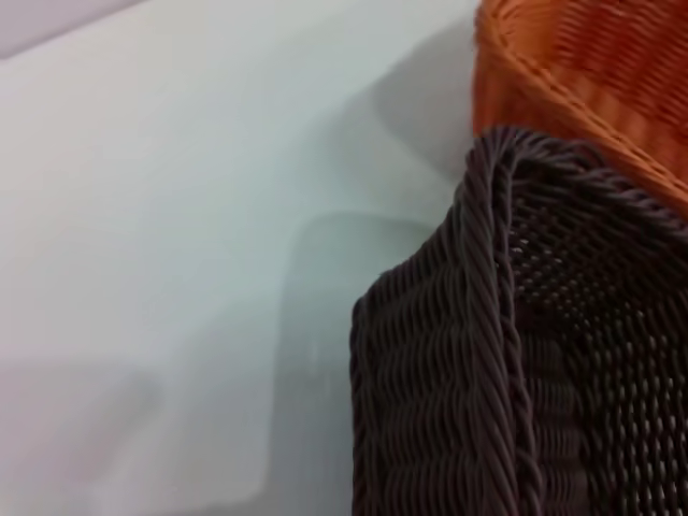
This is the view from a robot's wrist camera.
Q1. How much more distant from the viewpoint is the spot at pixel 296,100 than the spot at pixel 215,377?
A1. About 11.7 cm.

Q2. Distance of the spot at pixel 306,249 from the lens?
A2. About 40.4 cm.

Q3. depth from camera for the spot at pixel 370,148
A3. About 45.9 cm.

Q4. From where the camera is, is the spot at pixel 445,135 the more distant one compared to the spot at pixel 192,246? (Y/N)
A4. Y.

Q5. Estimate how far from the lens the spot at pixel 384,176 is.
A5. About 45.0 cm.

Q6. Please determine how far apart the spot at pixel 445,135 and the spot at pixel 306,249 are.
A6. About 15.6 cm.

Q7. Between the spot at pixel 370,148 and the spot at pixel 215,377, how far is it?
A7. About 19.8 cm.

